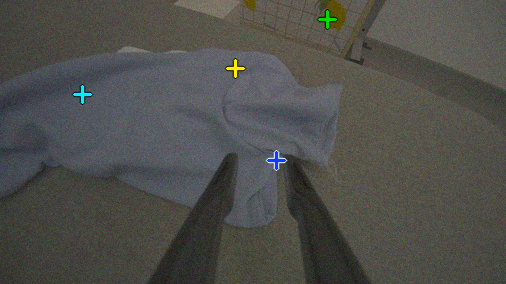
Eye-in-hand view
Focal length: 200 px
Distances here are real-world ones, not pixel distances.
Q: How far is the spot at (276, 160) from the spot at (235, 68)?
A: The segment joining the spot at (276, 160) and the spot at (235, 68) has a length of 10.8 cm.
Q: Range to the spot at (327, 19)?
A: The spot at (327, 19) lies at roughly 69.8 cm from the camera.
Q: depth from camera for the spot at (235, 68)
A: The spot at (235, 68) lies at roughly 21.1 cm from the camera.
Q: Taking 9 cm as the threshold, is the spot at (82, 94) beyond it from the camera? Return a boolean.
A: true
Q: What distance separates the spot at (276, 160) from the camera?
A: The spot at (276, 160) appears at a camera distance of 20.0 cm.
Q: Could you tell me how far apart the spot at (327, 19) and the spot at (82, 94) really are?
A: The straight-line distance between the spot at (327, 19) and the spot at (82, 94) is 77.4 cm.
